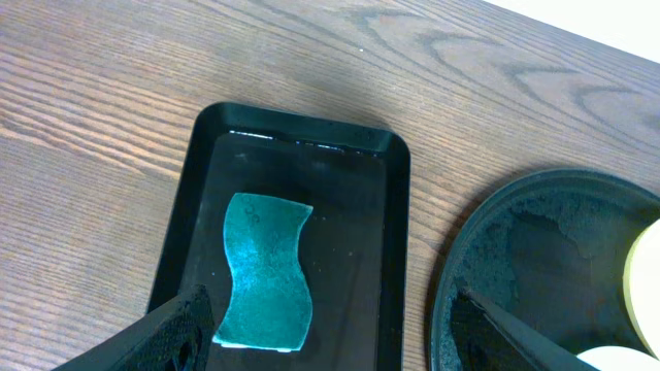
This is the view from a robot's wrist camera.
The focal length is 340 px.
When the sponge at (266,319) and the round black tray at (547,237) are compared, the object farther from the robot's fingertips is the round black tray.
The horizontal direction the round black tray at (547,237) must move in the image to reach the small rectangular black tray at (331,165) is left.
The answer for where the round black tray at (547,237) is vertically in the image relative to the small rectangular black tray at (331,165) is down.
